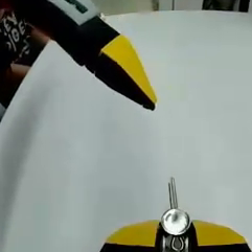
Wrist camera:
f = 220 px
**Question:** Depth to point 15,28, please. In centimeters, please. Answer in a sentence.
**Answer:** The z-distance from the camera to point 15,28 is 65.4 centimeters.

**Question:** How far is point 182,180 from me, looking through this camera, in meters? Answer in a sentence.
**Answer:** Point 182,180 appears at a camera distance of 0.173 meters.

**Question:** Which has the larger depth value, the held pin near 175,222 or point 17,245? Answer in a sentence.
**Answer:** Of the held pin near 175,222 and point 17,245, the one with the larger depth is point 17,245.

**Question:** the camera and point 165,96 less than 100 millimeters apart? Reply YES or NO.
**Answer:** NO

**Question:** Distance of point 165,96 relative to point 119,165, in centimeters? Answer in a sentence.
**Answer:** The estimated distance from point 165,96 to point 119,165 is 9.6 centimeters.

